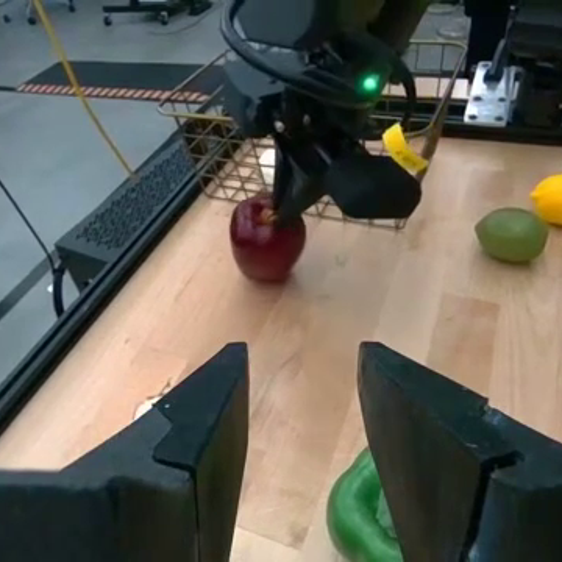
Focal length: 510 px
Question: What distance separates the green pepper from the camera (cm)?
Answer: 25.4 centimeters

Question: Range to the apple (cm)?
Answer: 45.0 centimeters

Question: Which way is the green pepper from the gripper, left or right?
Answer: right

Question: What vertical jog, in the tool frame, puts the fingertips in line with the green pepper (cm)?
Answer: down: 14.4 centimeters

